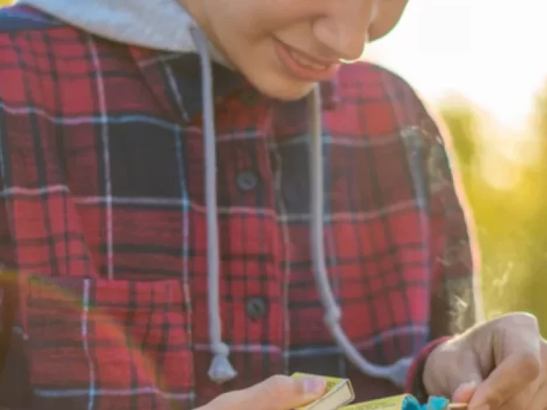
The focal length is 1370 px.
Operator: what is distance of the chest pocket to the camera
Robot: 0.950 m
